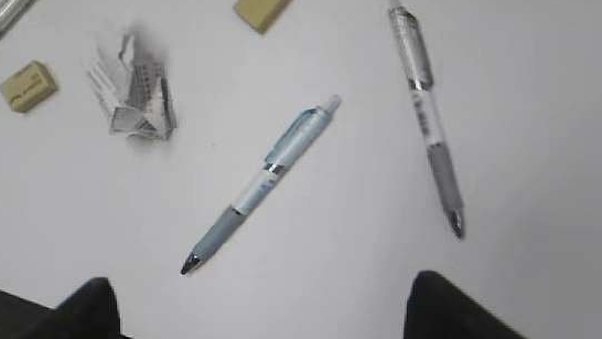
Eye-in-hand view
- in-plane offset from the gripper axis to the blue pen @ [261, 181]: right by 0.2 cm; down by 4.9 cm
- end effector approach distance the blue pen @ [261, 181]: 20.4 cm
